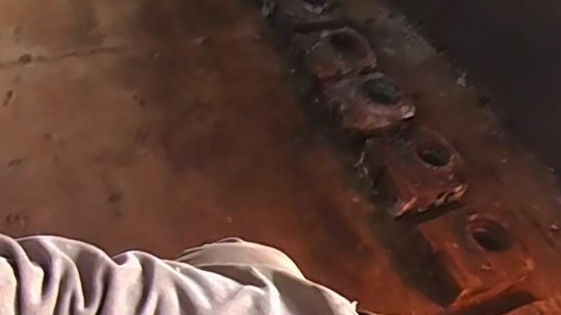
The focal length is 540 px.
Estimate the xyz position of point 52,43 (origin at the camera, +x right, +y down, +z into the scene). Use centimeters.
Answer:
(-48.9, -24.4, 115.8)

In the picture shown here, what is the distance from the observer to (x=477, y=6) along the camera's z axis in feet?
4.272

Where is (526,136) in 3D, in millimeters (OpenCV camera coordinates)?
(547, -46, 1198)

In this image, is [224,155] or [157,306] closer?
[157,306]

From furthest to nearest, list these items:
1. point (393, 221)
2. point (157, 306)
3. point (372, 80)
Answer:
point (372, 80)
point (393, 221)
point (157, 306)

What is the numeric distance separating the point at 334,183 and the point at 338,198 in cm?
3.1

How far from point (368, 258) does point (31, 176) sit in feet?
2.158

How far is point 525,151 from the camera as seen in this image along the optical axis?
1179mm

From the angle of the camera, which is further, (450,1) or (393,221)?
(450,1)

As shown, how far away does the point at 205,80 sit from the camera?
1.164 meters

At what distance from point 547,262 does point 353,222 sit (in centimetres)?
36.1

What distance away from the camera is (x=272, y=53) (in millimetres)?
1230

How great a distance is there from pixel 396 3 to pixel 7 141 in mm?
941

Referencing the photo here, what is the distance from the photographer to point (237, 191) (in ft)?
3.390

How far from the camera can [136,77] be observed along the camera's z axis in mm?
1109

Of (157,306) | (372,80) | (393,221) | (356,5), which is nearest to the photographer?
(157,306)

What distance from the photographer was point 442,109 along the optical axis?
48.11 inches

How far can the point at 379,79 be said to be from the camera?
1.154 metres

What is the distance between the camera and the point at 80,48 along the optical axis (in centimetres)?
113.5

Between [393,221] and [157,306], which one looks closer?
[157,306]

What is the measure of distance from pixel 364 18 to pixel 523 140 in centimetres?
47.1

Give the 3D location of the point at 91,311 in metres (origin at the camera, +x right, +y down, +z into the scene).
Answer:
(-0.104, 0.085, 0.297)

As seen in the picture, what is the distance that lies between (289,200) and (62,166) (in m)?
0.437
